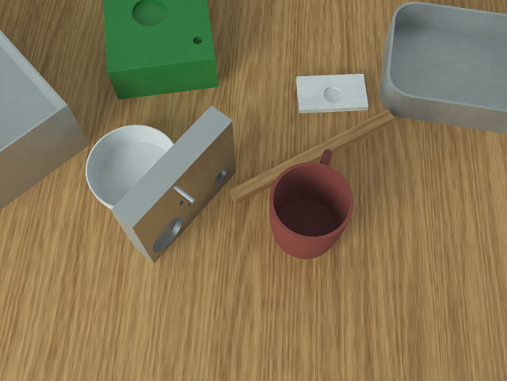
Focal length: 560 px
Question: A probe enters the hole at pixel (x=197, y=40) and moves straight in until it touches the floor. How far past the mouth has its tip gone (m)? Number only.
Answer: 0.006

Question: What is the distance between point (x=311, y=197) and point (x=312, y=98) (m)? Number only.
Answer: 0.133

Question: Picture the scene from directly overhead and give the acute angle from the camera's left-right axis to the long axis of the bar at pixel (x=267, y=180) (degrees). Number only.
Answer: 29

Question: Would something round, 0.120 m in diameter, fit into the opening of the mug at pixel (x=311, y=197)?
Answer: no

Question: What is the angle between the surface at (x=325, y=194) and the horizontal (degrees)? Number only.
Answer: 85

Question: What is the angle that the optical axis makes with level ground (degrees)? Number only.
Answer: 67

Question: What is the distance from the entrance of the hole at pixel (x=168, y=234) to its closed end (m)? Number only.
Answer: 0.007

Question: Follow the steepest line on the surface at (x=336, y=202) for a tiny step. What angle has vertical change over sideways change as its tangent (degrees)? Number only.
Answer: 86

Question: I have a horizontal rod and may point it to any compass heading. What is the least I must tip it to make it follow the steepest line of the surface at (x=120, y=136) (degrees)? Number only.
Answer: 81

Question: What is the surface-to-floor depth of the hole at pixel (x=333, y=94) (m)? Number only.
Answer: 0.005

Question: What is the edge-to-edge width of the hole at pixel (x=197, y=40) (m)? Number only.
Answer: 0.011

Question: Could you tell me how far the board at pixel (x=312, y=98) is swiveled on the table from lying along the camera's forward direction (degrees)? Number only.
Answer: 87

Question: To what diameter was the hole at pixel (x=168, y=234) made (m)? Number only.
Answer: 0.047

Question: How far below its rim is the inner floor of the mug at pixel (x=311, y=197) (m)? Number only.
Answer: 0.081

